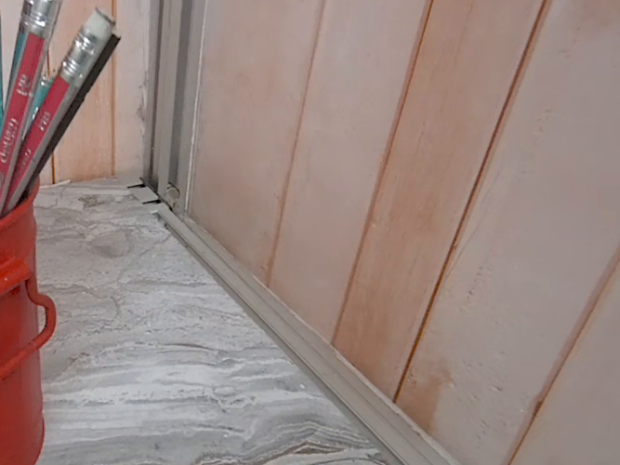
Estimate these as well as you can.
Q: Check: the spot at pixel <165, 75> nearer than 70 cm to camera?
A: yes
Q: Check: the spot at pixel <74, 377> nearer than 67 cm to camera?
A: yes
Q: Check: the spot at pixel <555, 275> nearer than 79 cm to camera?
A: yes
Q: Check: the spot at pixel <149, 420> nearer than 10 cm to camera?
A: no
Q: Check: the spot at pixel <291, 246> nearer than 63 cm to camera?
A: yes
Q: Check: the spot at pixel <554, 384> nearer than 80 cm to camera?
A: yes
